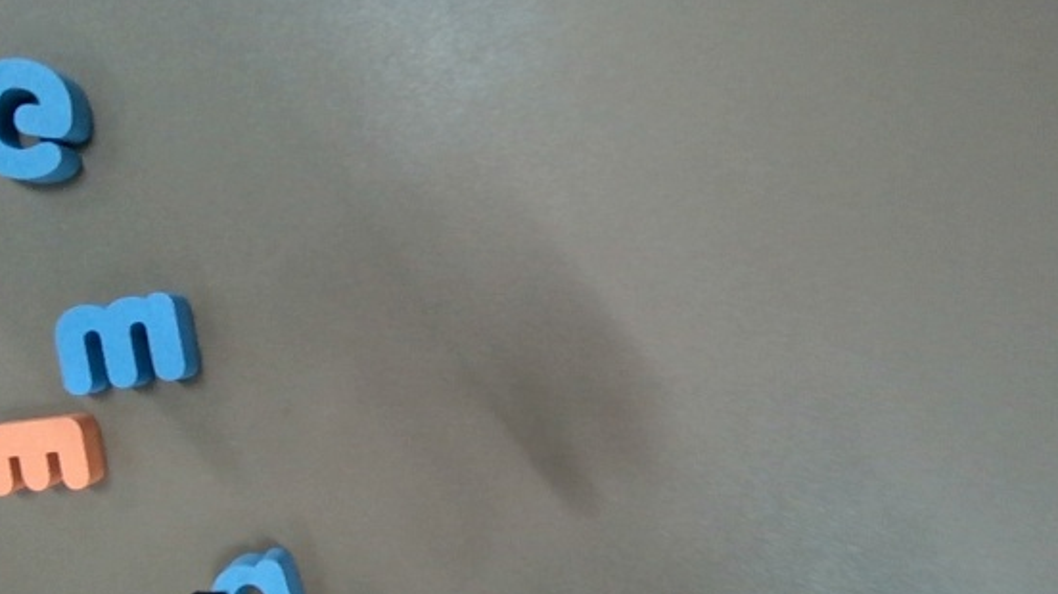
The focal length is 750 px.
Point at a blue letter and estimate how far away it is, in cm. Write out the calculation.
Pixel: (18, 96)
Endpoints: (8, 177), (43, 64)
Span in the image = √((43 − 8)² + (177 − 64)²) = 118 px
Real span ≈ 3.2 cm
Depth = focal length × real span ÷ span in the image = 750 × 3.2 ÷ 118 = 20.3 cm
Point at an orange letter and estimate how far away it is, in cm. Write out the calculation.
Pixel: (35, 455)
Endpoints: (37, 418), (46, 486)
Span in the image = √((46 − 37)² + (486 − 418)²) = 69 px
Real span ≈ 1.9 cm
Depth = focal length × real span ÷ span in the image = 750 × 1.9 ÷ 69 = 20.7 cm
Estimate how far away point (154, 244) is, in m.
0.205
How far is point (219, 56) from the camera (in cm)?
19.8
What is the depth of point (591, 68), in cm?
19.0
